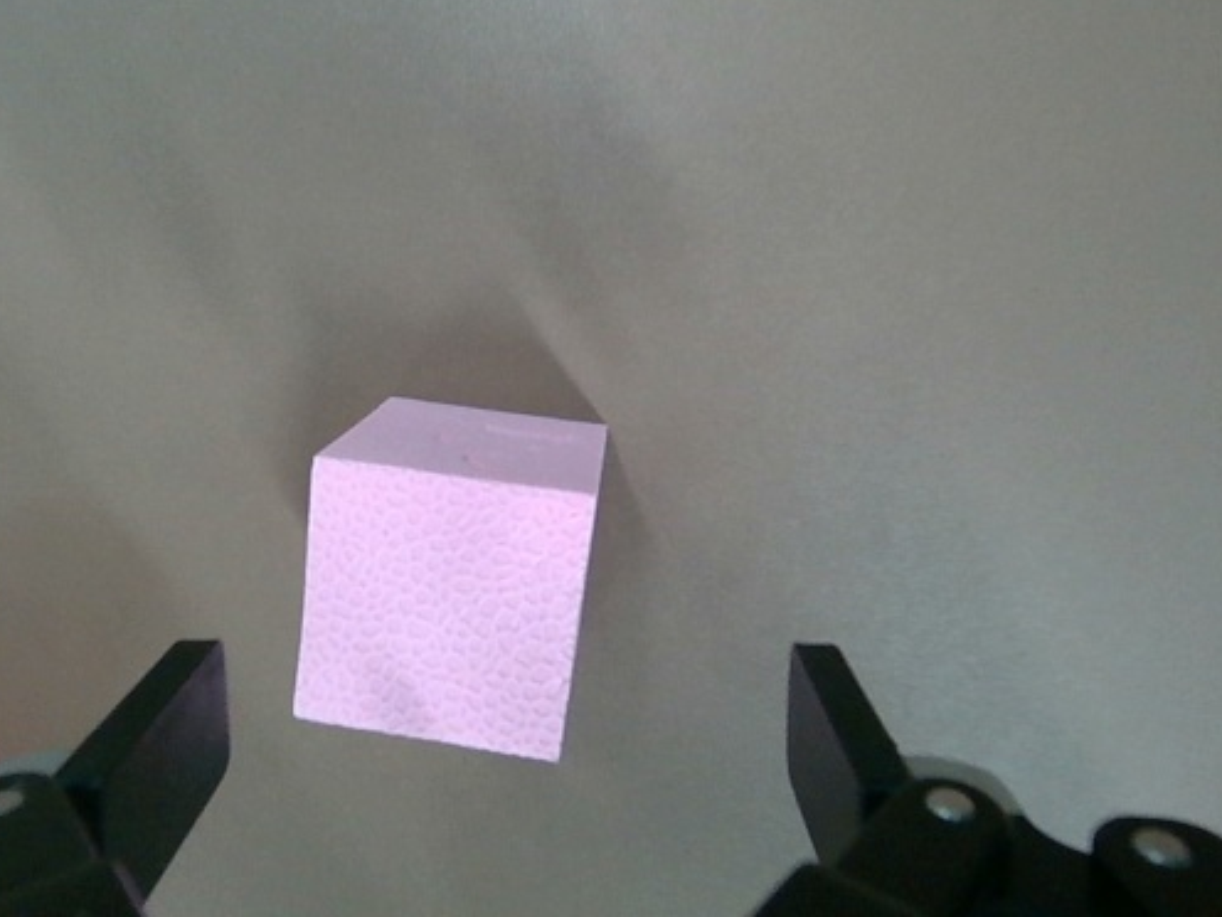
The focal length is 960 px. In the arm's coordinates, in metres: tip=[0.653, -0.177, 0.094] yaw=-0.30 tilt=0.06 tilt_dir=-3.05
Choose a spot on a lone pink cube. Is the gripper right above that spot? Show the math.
Lone pink cube: at (442, 580)
Spot straight below the gripper: (528, 611)
Gap right in the image ≈ -0.019 m
Gap up in the image ≈ 0.006 m
Image right, in the arm's axes = (cos(yaw), sin(yaw)) = (cos(-0.30), sin(-0.30)) = (0.955, -0.296)
Image up, in the arm's axes = (-sin(yaw), cos(yaw)) = (0.296, 0.955)
Move = gap right × image right + gap up × image up = -0.019 × (0.955, -0.296) + 0.006 × (0.296, 0.955) = (-0.016, 0.011) m
Goal = tip + move = (0.653, -0.177) + (-0.016, 0.011) = (0.637, -0.166) m
Length of the move = √((-0.016)² + 0.011²) = 0.019 m
Lined up (within 0.02 m)? 0.019 < 0.02, so yes
